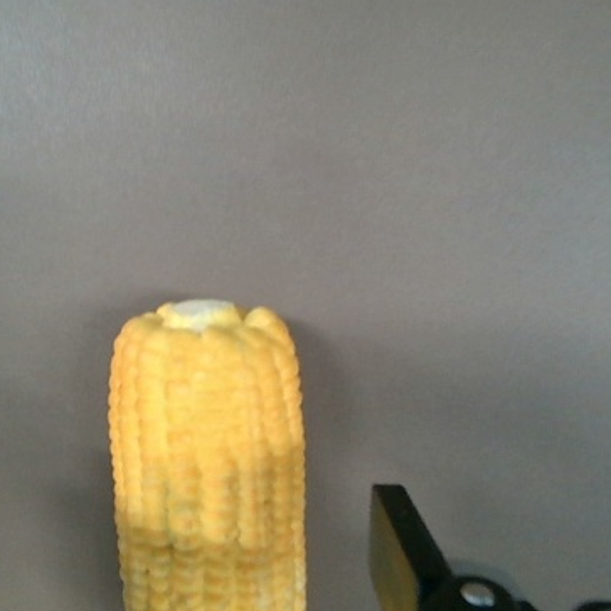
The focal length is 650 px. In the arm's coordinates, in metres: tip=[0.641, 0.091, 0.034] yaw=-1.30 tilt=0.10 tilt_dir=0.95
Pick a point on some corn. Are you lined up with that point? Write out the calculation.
Corn: at (207, 480)
Spot straight below the gripper: (185, 498)
Offset right in the image ≈ 0.006 m
Offset up in the image ≈ 0.008 m
Image right, in the arm's axes = (cos(yaw), sin(yaw)) = (cos(-1.30), sin(-1.30)) = (0.267, -0.964)
Image up, in the arm's axes = (-sin(yaw), cos(yaw)) = (0.964, 0.267)
Move = offset right × image right + offset up × image up = 0.006 × (0.267, -0.964) + 0.008 × (0.964, 0.267) = (0.009, -0.004) m
Target = tip + move = (0.641, 0.091) + (0.009, -0.004) = (0.650, 0.087) m
Length of the move = √(0.009² + (-0.004)²) = 0.010 m
Lined up (within 0.02 m)? 0.010 < 0.02, so yes
